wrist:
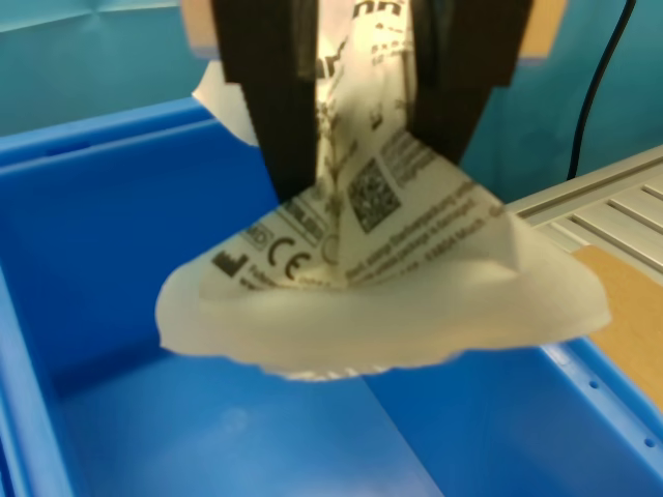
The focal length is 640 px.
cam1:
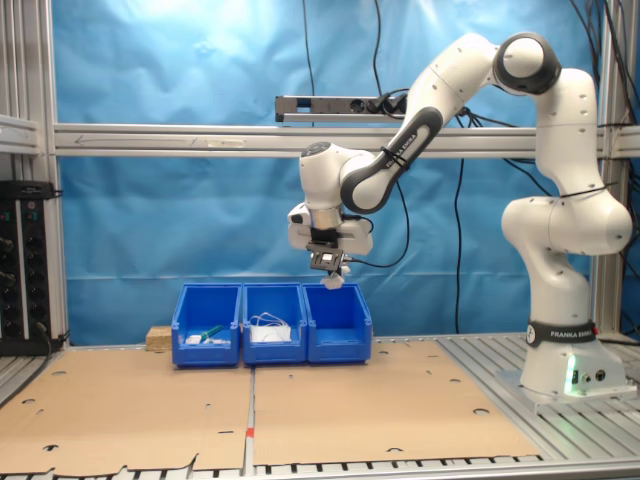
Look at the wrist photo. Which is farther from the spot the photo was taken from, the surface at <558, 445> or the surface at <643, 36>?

the surface at <643, 36>

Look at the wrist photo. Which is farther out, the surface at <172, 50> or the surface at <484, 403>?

the surface at <172, 50>

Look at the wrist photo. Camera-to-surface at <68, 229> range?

24.1 centimetres

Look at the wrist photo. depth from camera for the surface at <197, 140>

24.5 centimetres

